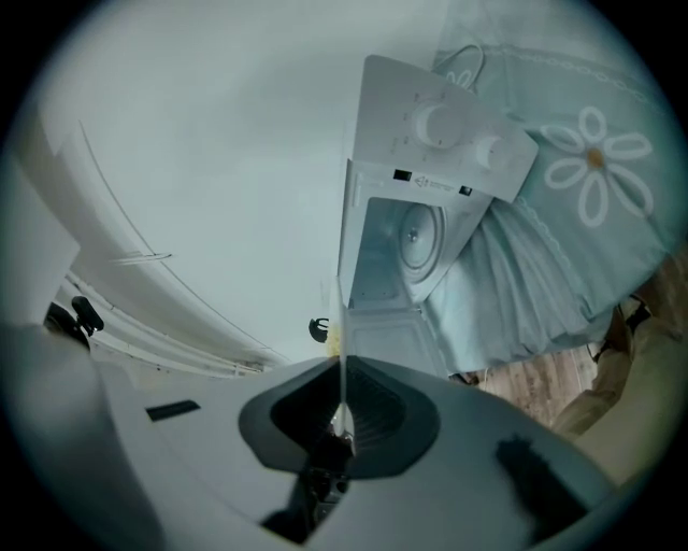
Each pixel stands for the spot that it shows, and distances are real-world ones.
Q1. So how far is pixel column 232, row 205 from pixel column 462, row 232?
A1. Straight line: 76.0cm.

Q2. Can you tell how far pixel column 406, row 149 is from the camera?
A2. Roughly 12.0cm from the viewpoint.

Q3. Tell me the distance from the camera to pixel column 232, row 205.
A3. 55.5cm.

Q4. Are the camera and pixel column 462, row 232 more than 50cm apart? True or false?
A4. False.

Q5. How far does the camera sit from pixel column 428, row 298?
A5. Pixel column 428, row 298 sits about 39.0cm away.

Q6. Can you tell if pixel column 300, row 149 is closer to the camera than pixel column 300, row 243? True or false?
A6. True.

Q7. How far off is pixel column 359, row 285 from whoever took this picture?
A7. About 45.2cm from the camera.

